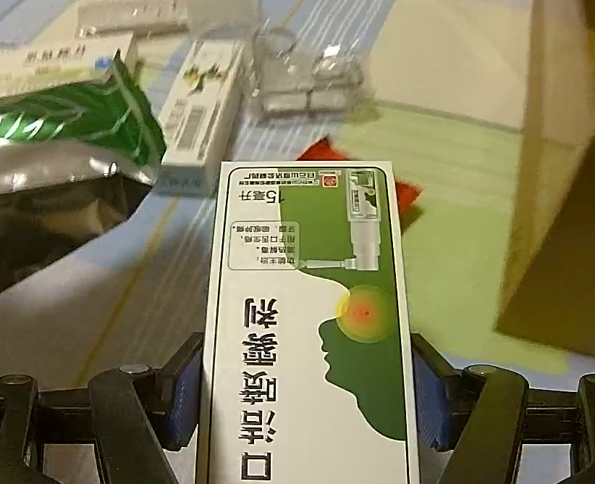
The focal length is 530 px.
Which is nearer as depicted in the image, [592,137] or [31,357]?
[592,137]

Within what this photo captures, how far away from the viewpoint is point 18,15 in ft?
1.458

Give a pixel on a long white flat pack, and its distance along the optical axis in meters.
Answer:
(132, 13), 0.398 meters

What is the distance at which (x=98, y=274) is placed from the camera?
0.274m

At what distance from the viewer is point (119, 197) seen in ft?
0.547

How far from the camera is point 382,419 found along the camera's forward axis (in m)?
0.115

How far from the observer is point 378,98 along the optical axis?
13.95 inches

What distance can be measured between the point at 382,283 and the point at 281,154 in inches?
8.09

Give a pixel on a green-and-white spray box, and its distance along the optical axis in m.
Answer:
[309, 330], 0.126 m

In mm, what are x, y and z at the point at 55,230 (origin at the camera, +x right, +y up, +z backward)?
(-77, 3, -160)

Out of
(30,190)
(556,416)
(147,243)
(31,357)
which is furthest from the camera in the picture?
(147,243)

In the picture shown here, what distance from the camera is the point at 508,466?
6.6 centimetres

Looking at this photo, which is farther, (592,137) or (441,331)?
(441,331)

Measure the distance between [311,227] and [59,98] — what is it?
0.339 ft

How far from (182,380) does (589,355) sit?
215 millimetres

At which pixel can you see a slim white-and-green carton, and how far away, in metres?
(204,109), 0.314 metres

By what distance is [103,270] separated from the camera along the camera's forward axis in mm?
276

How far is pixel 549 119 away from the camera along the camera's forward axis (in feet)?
0.731

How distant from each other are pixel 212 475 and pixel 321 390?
1.21 inches

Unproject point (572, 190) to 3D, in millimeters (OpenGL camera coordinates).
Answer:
(94, 17, -168)
